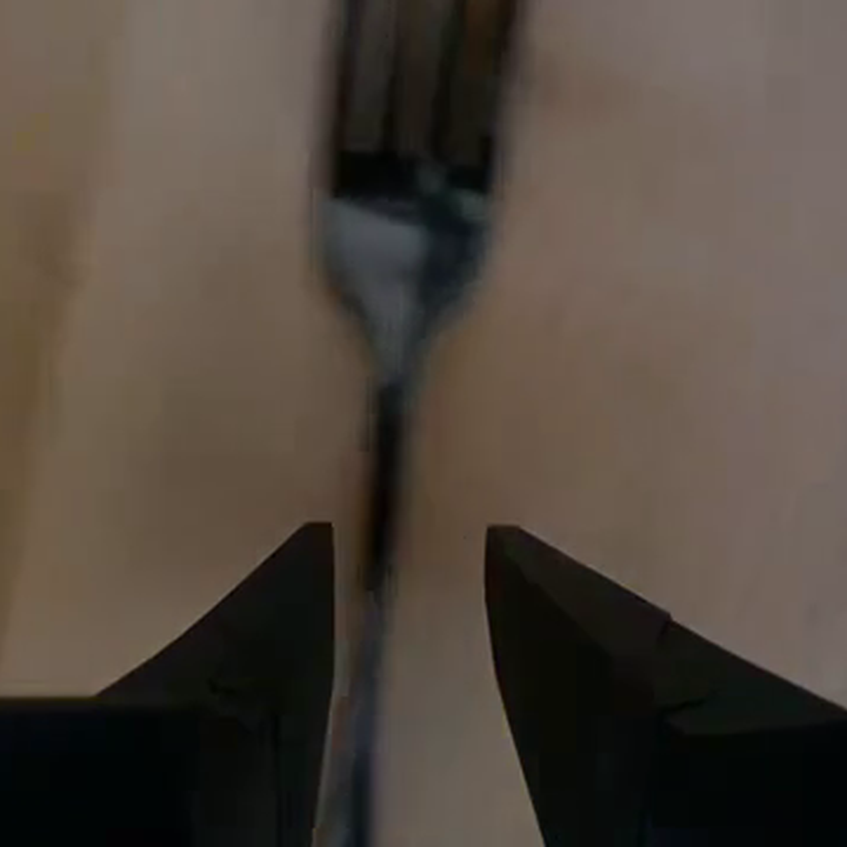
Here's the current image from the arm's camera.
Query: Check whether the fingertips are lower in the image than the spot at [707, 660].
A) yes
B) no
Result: B)
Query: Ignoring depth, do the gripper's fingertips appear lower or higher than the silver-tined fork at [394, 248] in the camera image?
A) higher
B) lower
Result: B)
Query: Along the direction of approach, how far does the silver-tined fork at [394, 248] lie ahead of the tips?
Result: 0.021 metres.
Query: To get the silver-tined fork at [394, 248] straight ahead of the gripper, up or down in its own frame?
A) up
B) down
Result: A)
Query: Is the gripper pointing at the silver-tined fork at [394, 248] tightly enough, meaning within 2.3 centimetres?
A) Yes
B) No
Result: B)
